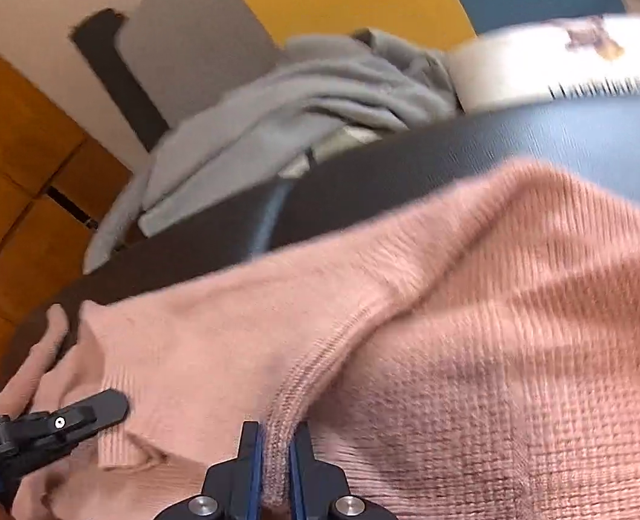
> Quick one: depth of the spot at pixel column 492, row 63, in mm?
456 millimetres
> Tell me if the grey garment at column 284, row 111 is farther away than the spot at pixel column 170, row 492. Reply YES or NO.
YES
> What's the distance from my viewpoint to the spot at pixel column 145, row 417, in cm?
15 centimetres
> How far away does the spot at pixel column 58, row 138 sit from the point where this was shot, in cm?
109 centimetres
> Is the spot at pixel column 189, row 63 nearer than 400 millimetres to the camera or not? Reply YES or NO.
NO
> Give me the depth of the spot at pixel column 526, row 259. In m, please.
0.12 metres
